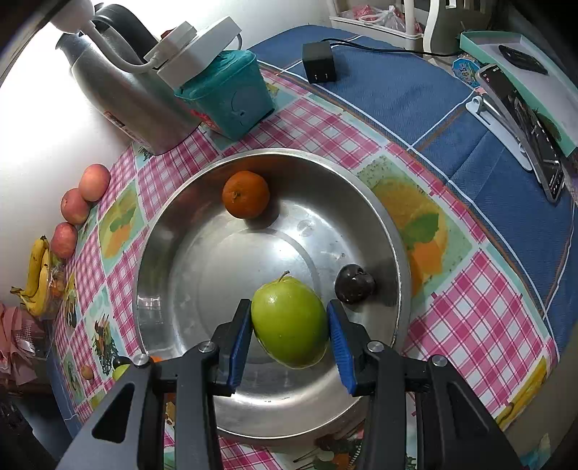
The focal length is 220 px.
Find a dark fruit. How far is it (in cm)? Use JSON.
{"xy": [354, 284], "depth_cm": 13.9}
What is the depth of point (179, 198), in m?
0.190
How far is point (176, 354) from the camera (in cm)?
17.2
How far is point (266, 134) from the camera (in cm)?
22.1
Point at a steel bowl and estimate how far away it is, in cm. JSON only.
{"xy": [203, 260], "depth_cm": 19.9}
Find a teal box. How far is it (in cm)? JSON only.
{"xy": [229, 95], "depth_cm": 17.3}
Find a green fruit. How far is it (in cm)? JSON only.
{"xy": [288, 313], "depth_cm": 10.0}
